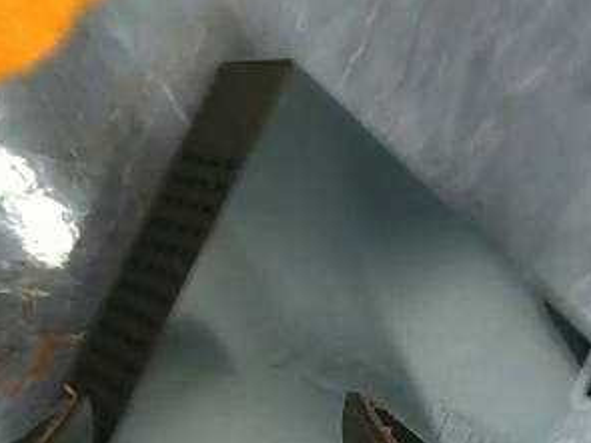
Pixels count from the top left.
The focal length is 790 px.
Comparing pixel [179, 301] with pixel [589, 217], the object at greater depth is pixel [589, 217].
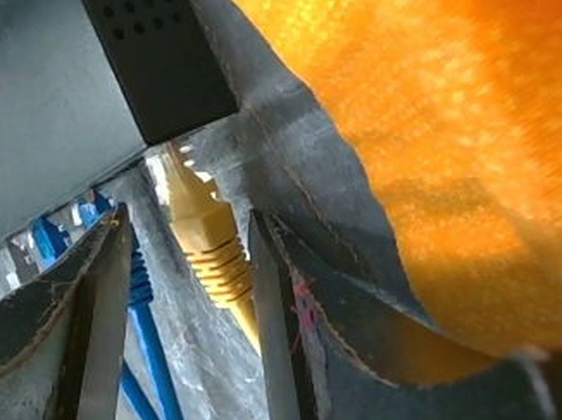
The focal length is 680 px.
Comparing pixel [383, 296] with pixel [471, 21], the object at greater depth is pixel [383, 296].
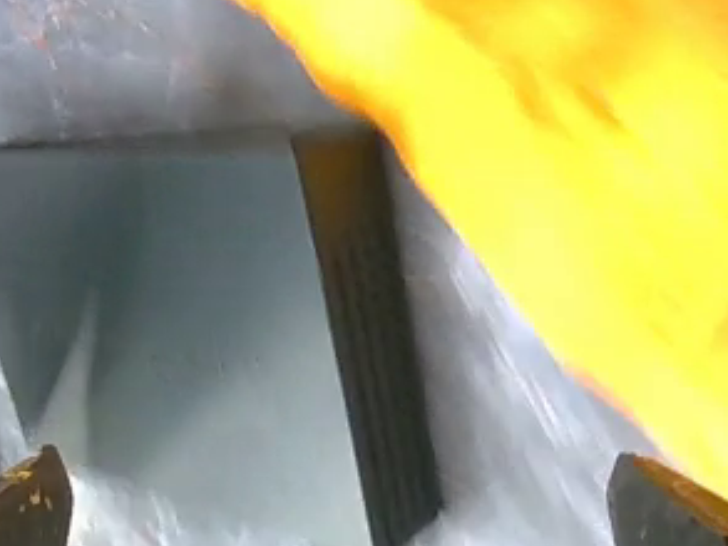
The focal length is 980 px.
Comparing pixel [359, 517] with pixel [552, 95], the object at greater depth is pixel [359, 517].
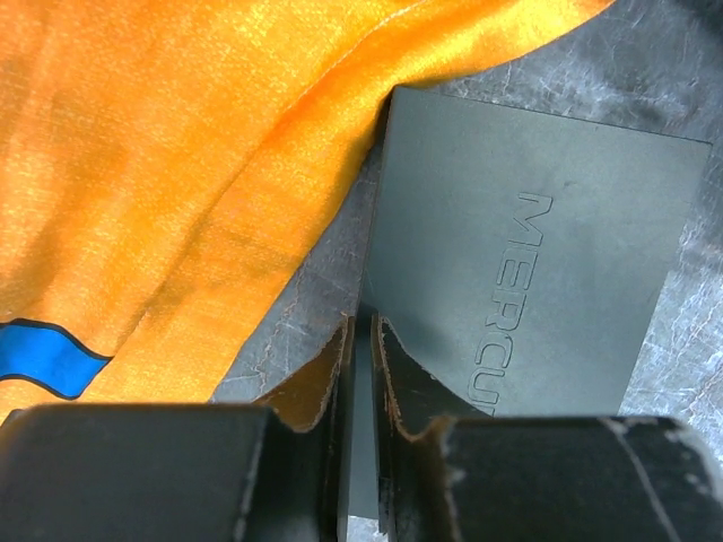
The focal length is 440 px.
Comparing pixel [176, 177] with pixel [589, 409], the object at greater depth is pixel [589, 409].
